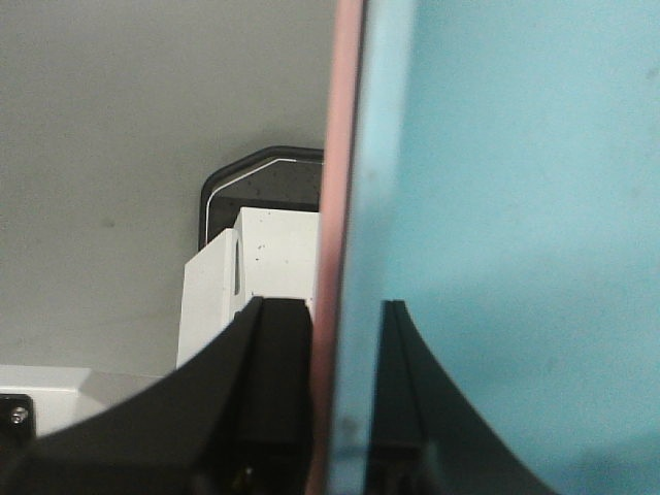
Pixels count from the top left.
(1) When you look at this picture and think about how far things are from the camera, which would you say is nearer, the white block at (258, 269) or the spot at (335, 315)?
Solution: The spot at (335, 315).
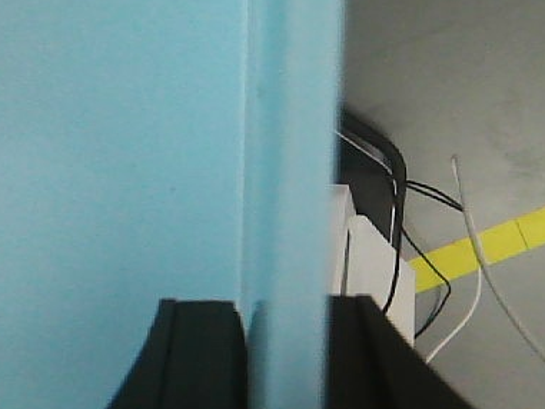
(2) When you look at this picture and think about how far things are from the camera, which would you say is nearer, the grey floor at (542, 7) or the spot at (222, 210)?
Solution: The spot at (222, 210).
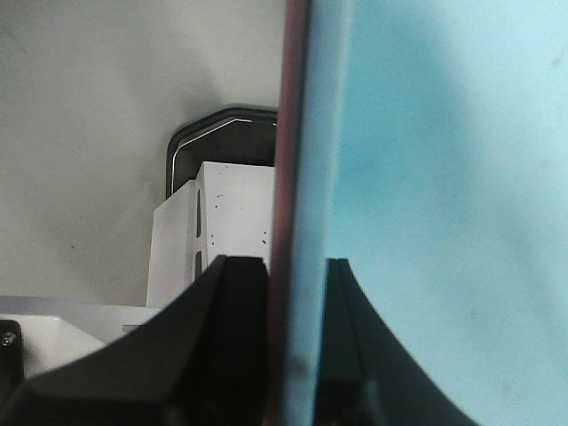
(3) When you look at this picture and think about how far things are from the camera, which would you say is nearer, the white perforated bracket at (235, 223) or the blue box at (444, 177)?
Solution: The blue box.
